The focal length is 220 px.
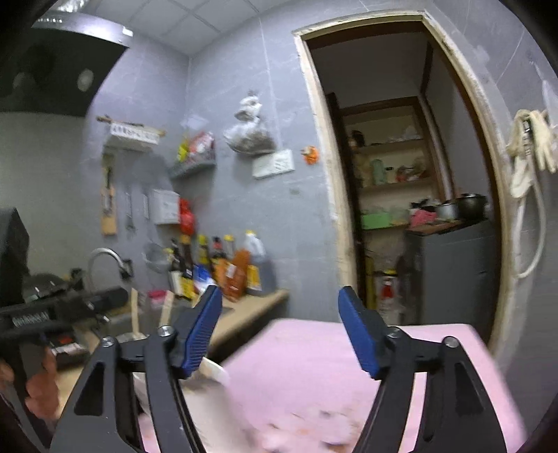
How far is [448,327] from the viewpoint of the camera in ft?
0.995

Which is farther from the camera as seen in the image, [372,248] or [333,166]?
[372,248]

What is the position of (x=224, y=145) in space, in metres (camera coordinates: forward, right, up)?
(0.941, -0.249, 0.417)

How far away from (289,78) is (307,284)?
885mm

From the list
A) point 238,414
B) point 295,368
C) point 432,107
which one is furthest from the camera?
point 432,107

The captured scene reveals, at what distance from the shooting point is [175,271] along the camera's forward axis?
83.2 cm

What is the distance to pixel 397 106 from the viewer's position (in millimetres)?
1553

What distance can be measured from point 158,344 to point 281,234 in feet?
2.533

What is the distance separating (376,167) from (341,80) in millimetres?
938

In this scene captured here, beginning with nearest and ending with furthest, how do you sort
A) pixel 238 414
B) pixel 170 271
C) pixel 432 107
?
pixel 238 414 < pixel 170 271 < pixel 432 107

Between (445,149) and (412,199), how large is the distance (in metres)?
0.583

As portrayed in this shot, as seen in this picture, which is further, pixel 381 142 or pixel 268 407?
pixel 381 142

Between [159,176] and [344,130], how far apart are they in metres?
1.347

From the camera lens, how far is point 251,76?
85.2 cm

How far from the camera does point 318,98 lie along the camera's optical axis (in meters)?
0.734

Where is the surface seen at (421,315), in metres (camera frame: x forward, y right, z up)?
(0.912, 0.784, -0.448)

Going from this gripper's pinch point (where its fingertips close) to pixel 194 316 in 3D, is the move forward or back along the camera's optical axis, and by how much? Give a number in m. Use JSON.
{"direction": "back", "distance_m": 0.042}

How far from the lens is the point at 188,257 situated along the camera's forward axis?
813 millimetres

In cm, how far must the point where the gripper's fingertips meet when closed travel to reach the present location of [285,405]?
22.7

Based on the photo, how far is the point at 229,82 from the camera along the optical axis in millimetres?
914

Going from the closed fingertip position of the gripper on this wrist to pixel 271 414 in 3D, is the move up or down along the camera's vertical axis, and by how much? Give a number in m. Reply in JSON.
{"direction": "down", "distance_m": 0.207}

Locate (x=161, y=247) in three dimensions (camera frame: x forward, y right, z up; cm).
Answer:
(90.3, -54.2, -7.1)

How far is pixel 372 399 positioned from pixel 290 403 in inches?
4.53

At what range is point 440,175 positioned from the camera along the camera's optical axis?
1421 millimetres

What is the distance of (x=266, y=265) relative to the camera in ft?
2.625

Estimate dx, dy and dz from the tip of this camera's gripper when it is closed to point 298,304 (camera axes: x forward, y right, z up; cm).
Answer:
(69.2, 8.3, -24.8)

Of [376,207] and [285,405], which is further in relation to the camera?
[376,207]
